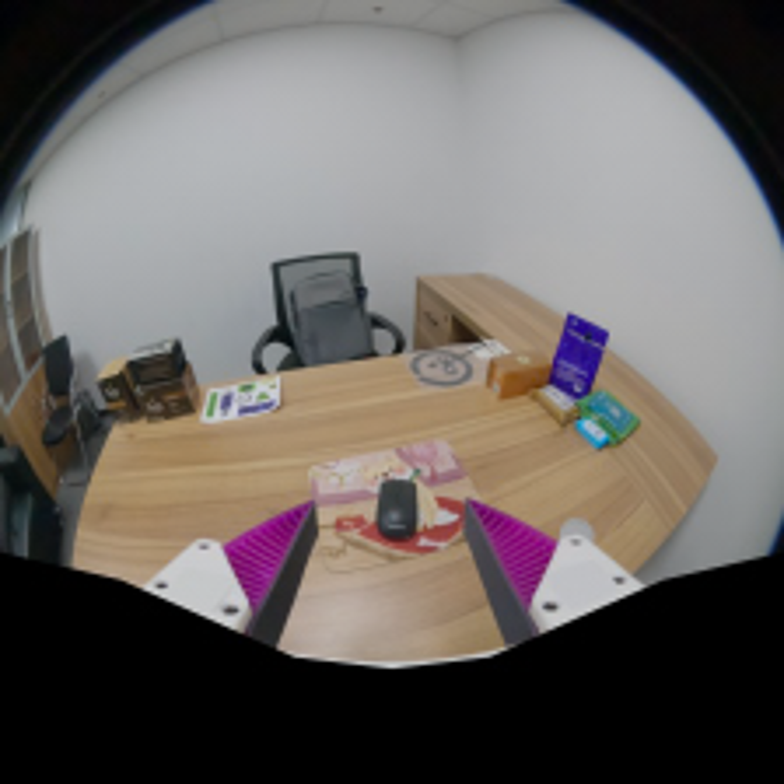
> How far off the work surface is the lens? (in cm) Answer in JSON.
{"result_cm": 41.3}
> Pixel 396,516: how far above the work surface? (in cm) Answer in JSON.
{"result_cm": 3.3}
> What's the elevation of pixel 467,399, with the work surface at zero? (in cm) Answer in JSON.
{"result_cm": 0.0}
